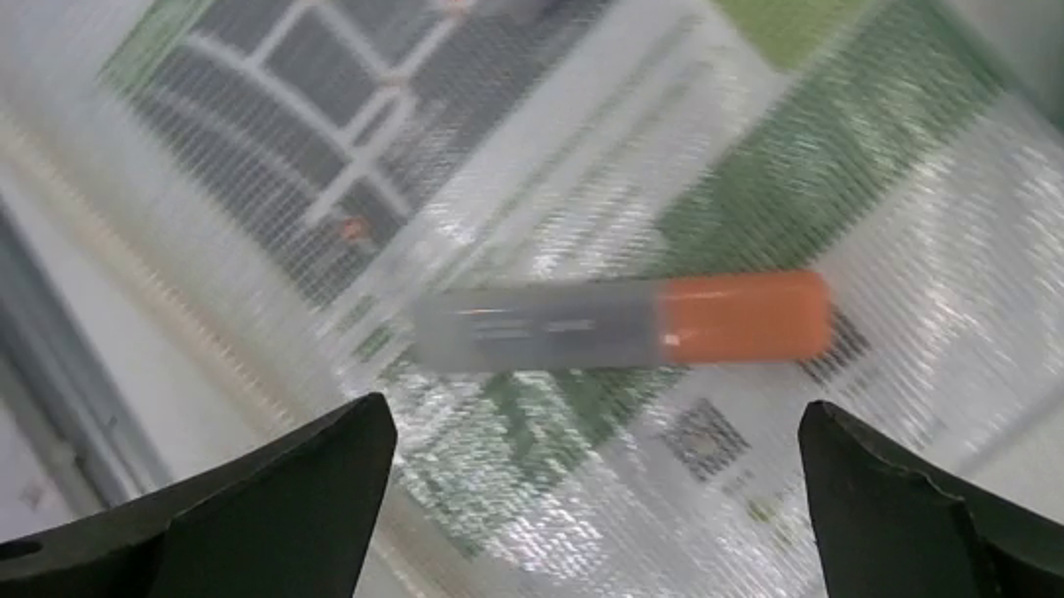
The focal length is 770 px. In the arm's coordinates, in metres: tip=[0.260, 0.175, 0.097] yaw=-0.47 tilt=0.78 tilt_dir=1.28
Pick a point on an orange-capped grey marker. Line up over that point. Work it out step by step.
Orange-capped grey marker: pixel (628, 326)
Spot straight below the gripper: (648, 358)
Offset right in the picture ≈ -0.007 m
Offset up in the picture ≈ 0.009 m
Picture right, in the arm's axes = (cos(yaw), sin(yaw)) = (cos(-0.47), sin(-0.47)) = (0.892, -0.453)
Picture up, in the arm's axes = (-sin(yaw), cos(yaw)) = (0.453, 0.892)
Move = offset right × picture right + offset up × picture up = -0.007 × (0.892, -0.453) + 0.009 × (0.453, 0.892) = (-0.002, 0.011) m
New position = tip + move = (0.260, 0.175) + (-0.002, 0.011) = (0.258, 0.186) m
Length of the move = √((-0.002)² + 0.011²) = 0.011 m
Lined up before the move (within 0.02 m)? 0.011 < 0.02, so yes
